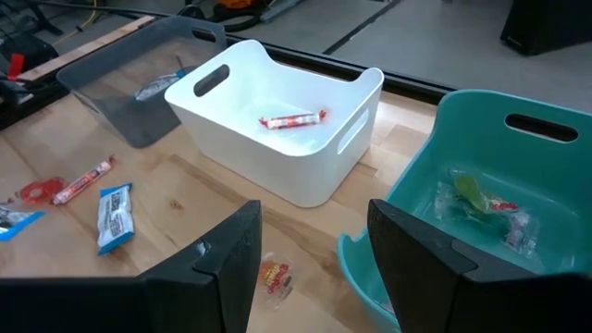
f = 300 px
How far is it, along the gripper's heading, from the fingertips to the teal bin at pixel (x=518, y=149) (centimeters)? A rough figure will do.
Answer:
Around 14 cm to go.
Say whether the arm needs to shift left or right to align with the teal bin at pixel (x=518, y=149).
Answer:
Should be right.
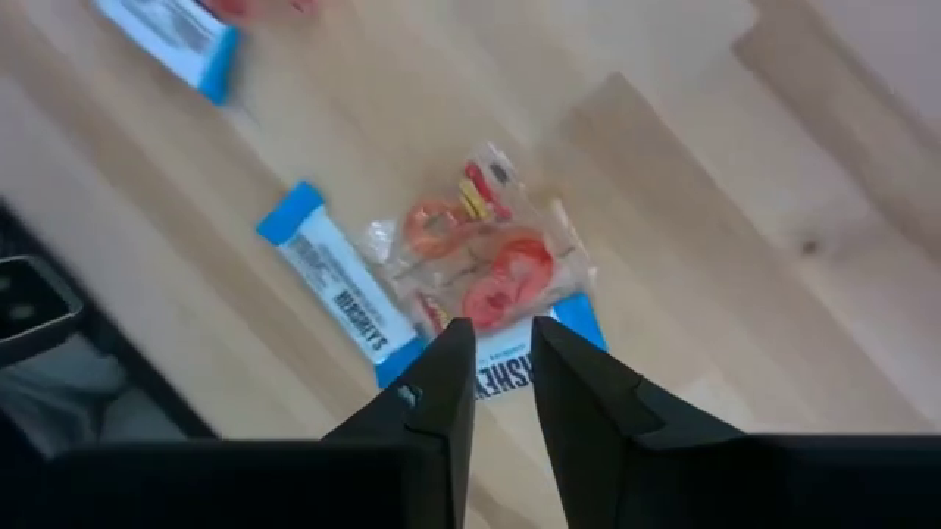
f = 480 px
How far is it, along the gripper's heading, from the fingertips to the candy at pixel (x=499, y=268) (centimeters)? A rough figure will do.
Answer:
Around 9 cm to go.
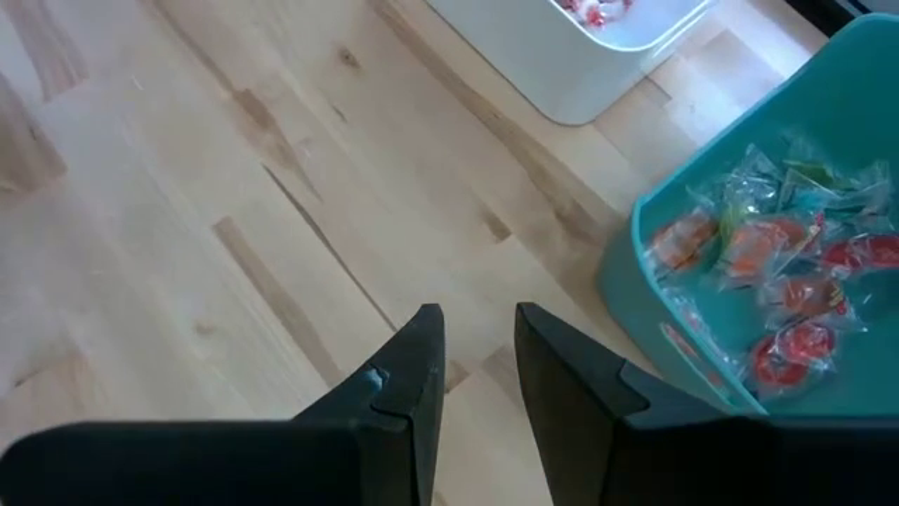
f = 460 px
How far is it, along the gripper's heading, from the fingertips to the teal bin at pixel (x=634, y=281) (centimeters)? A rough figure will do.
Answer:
Around 9 cm to go.
